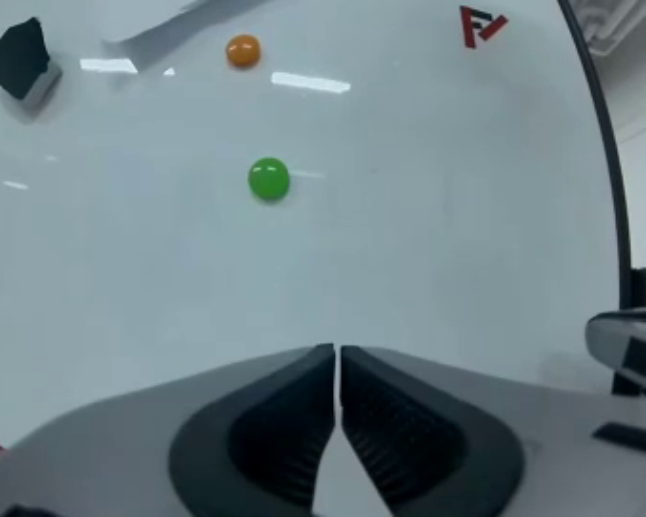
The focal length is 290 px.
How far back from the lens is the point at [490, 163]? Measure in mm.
I'd estimate 214 mm.
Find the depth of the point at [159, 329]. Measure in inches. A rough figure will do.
The depth is 9 in.
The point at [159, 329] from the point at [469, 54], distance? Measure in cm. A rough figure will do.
Around 37 cm.
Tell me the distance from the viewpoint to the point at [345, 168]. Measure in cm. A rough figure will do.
Approximately 21 cm.
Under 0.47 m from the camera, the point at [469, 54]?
yes
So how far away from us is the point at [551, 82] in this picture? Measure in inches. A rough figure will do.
About 8 in from the camera.
